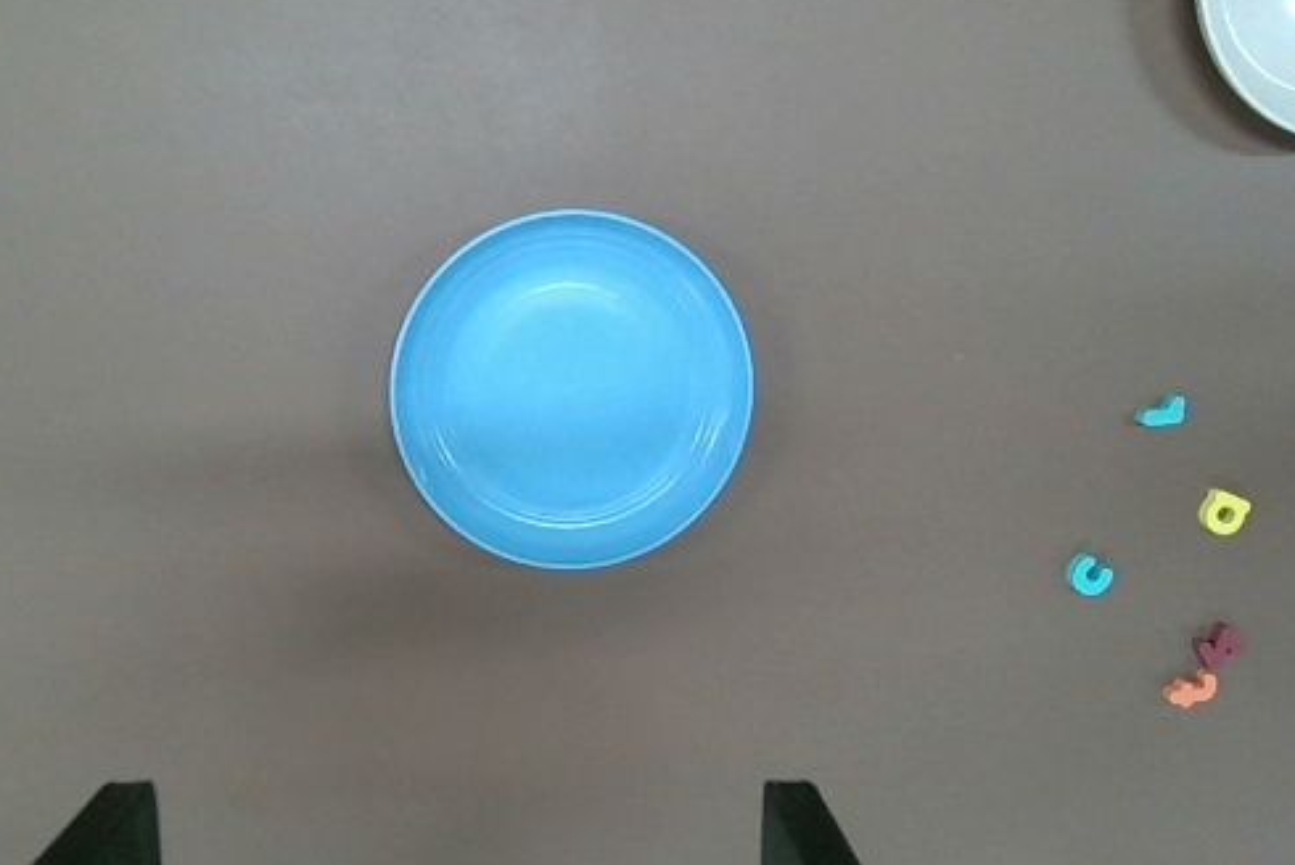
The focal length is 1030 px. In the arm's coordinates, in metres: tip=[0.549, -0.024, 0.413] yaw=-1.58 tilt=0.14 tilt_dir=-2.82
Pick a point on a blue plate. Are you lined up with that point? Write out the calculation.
Blue plate: pixel (569, 366)
Going straight down, the gripper lands at: (475, 368)
Offset right in the image: about 0.051 m
Offset up in the image: about -0.001 m
Image right, in the arm's axes = (cos(yaw), sin(yaw)) = (cos(-1.58), sin(-1.58)) = (-0.009, -1.000)
Image up, in the arm's axes = (-sin(yaw), cos(yaw)) = (1.000, -0.009)
Move = offset right * image right + offset up * image up = 0.051 * (-0.009, -1.000) + (-0.001) * (1.000, -0.009) = (-0.001, -0.051) m
Goal = tip + move = (0.549, -0.024) + (-0.001, -0.051) = (0.548, -0.075) m
Length of the move = sqrt((-0.001)^2 + (-0.051)^2) = 0.051 m
Lined up (within 0.02 m)? 0.051 >= 0.02, so no
